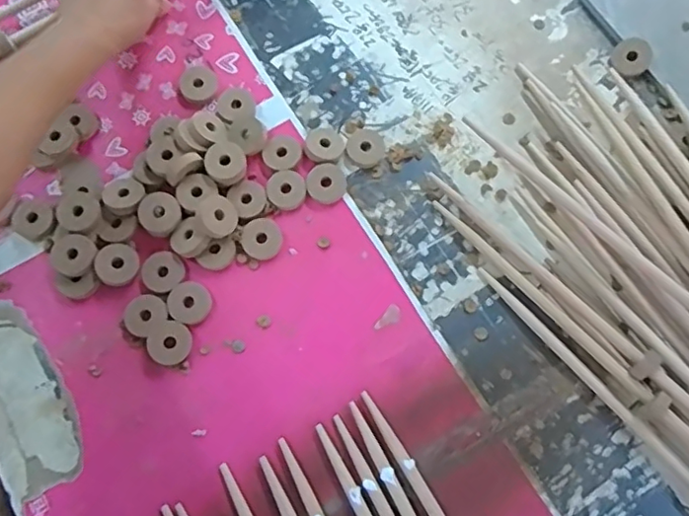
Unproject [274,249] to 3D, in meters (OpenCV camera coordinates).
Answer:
(-0.060, -0.008, 0.497)

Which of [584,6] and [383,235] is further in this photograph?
[584,6]

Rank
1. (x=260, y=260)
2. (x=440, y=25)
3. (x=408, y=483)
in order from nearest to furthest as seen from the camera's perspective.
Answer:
(x=408, y=483) < (x=260, y=260) < (x=440, y=25)

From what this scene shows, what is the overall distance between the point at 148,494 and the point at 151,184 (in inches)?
10.04

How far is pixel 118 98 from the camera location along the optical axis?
0.533 meters

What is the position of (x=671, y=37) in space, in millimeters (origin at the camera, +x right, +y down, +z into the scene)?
(315, -212, 554)

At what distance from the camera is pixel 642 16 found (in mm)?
560

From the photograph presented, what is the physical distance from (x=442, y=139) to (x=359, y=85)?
0.095 meters

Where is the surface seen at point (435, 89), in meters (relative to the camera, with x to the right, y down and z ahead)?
(0.087, -0.162, 0.548)

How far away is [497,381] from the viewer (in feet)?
1.565

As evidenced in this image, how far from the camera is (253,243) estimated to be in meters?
0.495

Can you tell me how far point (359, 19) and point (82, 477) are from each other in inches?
18.81

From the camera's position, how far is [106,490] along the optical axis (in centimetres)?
44.1

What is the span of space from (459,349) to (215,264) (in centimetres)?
21.8

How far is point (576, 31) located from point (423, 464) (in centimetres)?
43.5

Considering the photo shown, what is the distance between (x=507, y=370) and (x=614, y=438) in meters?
0.098

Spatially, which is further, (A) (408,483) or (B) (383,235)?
(B) (383,235)

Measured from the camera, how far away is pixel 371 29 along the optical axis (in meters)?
0.563

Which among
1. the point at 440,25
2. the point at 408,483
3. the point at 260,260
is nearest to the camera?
the point at 408,483

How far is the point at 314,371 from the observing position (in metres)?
0.468

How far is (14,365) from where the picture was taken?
0.469 m

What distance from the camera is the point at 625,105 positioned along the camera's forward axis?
54.4cm

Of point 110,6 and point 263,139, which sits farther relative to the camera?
point 263,139
